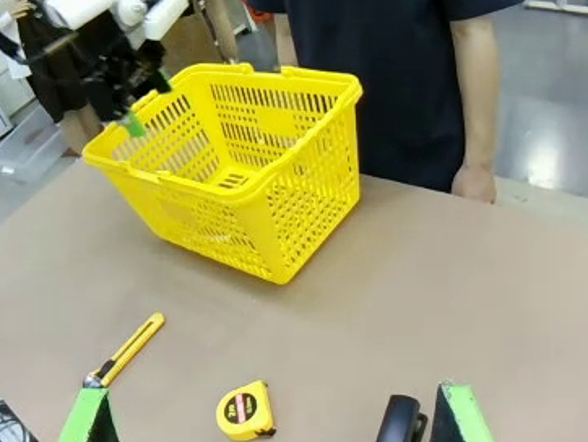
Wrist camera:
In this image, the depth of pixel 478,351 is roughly 60.6 centimeters.
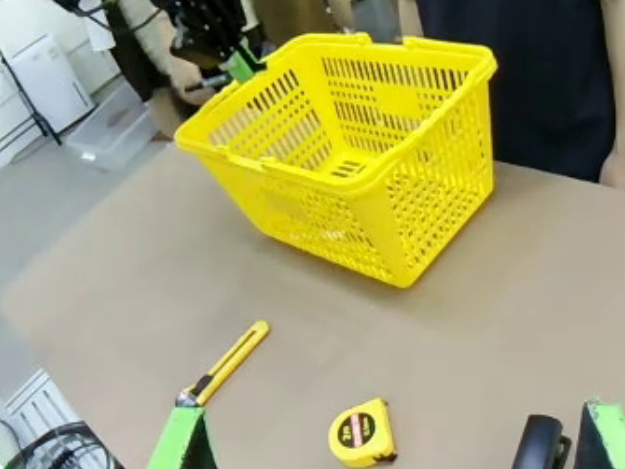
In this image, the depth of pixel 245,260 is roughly 92.3 centimeters.
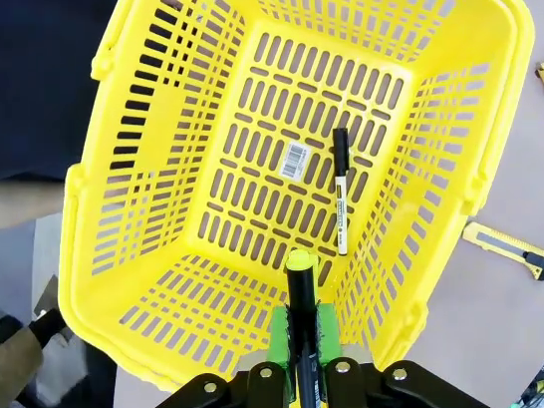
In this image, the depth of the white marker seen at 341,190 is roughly 36.9 centimeters.
